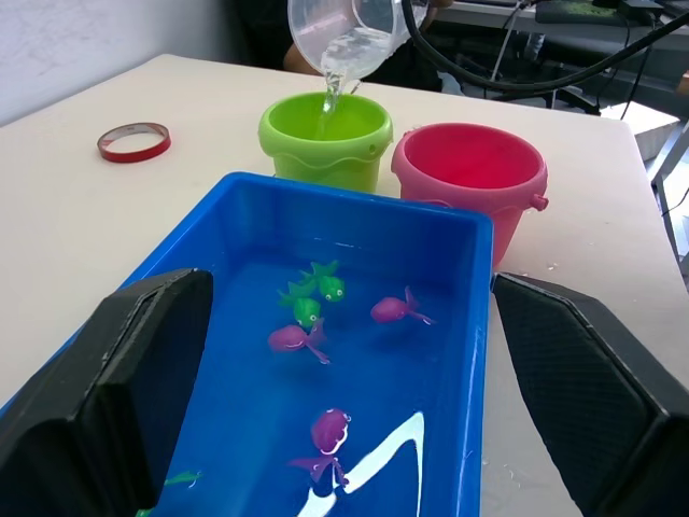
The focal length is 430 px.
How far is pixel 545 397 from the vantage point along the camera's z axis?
0.08 meters

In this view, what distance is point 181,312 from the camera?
0.256 feet

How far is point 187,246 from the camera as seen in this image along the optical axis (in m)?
0.27

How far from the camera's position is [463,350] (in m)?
0.21

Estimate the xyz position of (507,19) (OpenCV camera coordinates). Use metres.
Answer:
(0.409, -0.594, 1.038)

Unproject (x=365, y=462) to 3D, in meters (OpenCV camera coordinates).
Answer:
(0.012, 0.106, 0.220)

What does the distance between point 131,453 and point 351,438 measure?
0.601 feet

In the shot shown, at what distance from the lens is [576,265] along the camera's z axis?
0.37 meters

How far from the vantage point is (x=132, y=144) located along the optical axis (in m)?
0.55

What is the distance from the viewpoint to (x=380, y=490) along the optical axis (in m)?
0.21

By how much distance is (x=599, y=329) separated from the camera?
2.70 inches

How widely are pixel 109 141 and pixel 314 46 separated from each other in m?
0.34

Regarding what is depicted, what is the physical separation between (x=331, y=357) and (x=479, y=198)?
0.15 meters

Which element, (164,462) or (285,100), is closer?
(164,462)

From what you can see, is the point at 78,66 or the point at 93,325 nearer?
the point at 93,325

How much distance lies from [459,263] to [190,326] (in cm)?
24.1

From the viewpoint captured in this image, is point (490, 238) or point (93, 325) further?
point (490, 238)
